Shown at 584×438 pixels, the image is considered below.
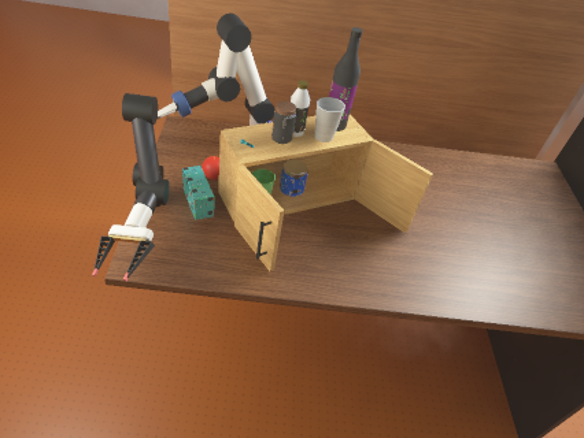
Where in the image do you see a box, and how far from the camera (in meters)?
[198,192], 1.493 meters

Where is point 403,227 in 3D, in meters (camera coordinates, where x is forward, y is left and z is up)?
(1.606, -0.367, -0.032)

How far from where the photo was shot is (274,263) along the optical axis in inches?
54.71

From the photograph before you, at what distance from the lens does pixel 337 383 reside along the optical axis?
6.714 feet

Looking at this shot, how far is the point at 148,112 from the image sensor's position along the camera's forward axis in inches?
51.08

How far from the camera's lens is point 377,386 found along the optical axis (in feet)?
6.778

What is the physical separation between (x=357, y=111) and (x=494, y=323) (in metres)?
1.084

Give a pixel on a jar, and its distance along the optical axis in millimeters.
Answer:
[294,178], 1596 millimeters

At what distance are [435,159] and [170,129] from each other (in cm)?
105.1

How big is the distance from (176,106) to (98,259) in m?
0.592

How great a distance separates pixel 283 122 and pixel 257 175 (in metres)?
0.224

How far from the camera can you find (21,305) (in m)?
2.094

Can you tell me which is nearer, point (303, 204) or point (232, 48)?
point (232, 48)

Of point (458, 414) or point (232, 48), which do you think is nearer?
point (232, 48)

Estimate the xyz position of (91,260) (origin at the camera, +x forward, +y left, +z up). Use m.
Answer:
(2.343, 1.019, -0.211)

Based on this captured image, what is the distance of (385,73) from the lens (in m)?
1.985

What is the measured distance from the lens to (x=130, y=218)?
1.284 m

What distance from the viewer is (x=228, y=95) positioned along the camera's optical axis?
163.8 centimetres

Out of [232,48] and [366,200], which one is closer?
[232,48]

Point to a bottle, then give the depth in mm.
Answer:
(347, 77), 1433 mm
